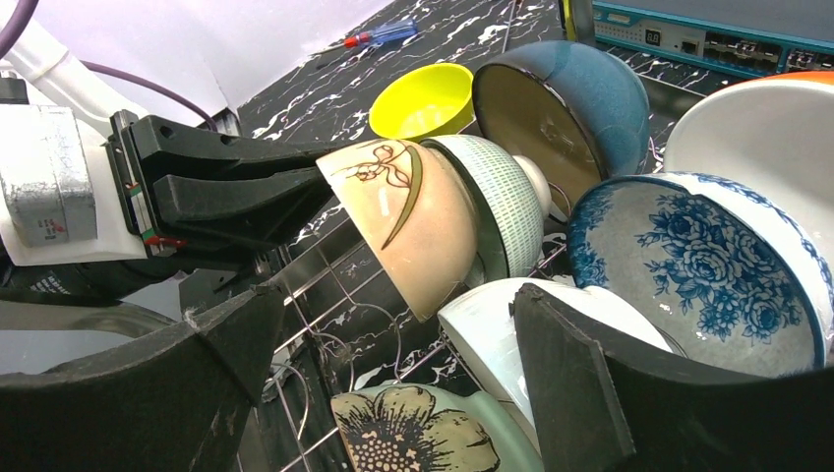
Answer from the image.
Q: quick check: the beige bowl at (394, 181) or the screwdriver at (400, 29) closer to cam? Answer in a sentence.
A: Of the screwdriver at (400, 29) and the beige bowl at (394, 181), the one nearer the lens is the beige bowl.
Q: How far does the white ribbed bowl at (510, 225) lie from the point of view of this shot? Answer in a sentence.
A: The white ribbed bowl at (510, 225) sits 22.7cm from the camera.
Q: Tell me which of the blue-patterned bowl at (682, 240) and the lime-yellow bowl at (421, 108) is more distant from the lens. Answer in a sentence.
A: Of the blue-patterned bowl at (682, 240) and the lime-yellow bowl at (421, 108), the one with the larger depth is the lime-yellow bowl.
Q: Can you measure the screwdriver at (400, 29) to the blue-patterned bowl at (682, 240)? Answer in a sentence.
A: The 3D distance between the screwdriver at (400, 29) and the blue-patterned bowl at (682, 240) comes to 54.3cm.
